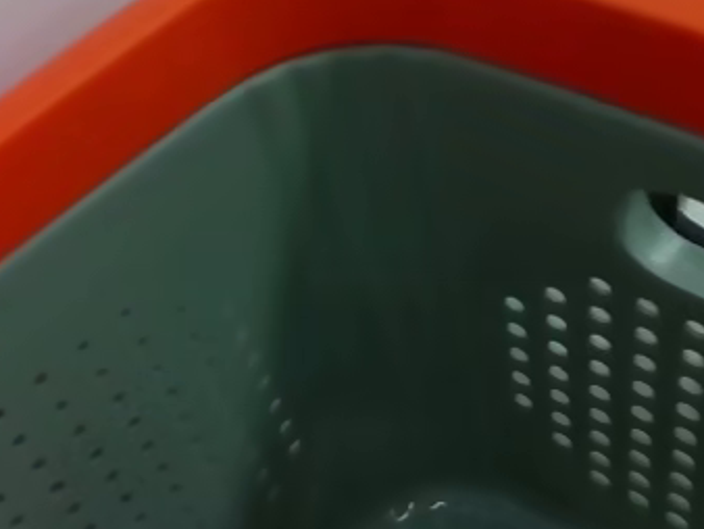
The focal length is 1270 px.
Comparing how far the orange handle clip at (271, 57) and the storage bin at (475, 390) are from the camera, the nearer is the orange handle clip.
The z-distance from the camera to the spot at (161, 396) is 27.0cm.
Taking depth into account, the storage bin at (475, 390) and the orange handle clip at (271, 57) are 11.7cm apart.
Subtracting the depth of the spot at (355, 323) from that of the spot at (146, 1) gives -7.7cm.
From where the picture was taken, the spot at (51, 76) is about 21.2cm away.
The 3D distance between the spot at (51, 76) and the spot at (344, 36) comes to 5.4cm.
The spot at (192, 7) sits 21.7cm from the camera.
